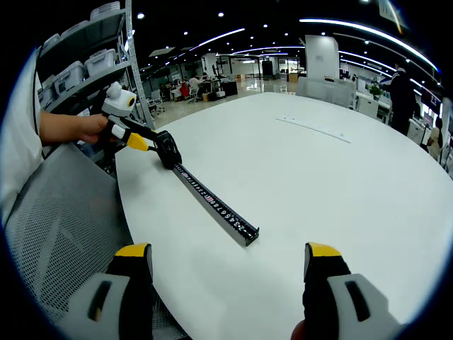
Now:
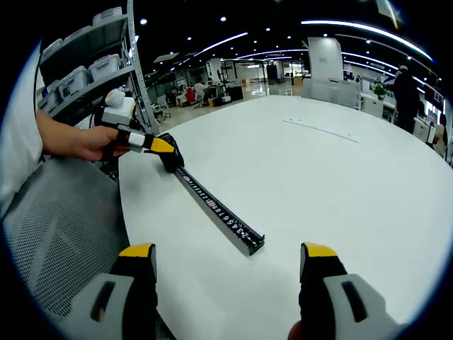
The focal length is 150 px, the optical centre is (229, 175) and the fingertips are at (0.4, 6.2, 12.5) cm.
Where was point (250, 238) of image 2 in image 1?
[246, 230]
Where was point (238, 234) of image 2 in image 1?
[235, 227]
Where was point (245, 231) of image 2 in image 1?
[242, 225]
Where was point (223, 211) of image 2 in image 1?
[221, 206]
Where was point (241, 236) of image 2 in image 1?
[237, 229]
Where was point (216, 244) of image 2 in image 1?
[215, 237]
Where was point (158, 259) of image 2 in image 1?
[154, 259]
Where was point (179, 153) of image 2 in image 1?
[177, 150]
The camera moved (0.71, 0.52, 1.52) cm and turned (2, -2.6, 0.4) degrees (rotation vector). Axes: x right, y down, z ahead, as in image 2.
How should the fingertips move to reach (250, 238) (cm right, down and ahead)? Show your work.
Match in image 1: (246, 230)
Lens distortion: small
Without the rotation = (246, 230) rotated by (-2, 2.6, -0.4) degrees = (254, 236)
Parallax in x = 254 - 250 = 4 px, too small to triangulate
Depth: about 16.8 cm
Right of the camera: about 2.5 cm
Down from the camera: about 7.6 cm
From the fingertips = (right, down, depth) - fingertips = (2.5, 7.6, 16.8) - (0.4, 6.2, 12.5) = (2.1, 1.4, 4.3) cm
Would the fingertips close on that exact spot? no
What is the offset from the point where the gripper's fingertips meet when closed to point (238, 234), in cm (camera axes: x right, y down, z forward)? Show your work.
Match in image 1: (235, 227)
Lens distortion: small
Without the rotation = (235, 227) rotated by (-2, 2.6, -0.4) degrees = (242, 233)
Parallax in x = 242 - 238 = 4 px, too small to triangulate
Depth: about 17.8 cm
Right of the camera: about 1.2 cm
Down from the camera: about 7.4 cm
From the fingertips = (right, down, depth) - fingertips = (1.2, 7.4, 17.8) - (0.4, 6.2, 12.5) = (0.8, 1.2, 5.3) cm
Would the fingertips close on that exact spot? no
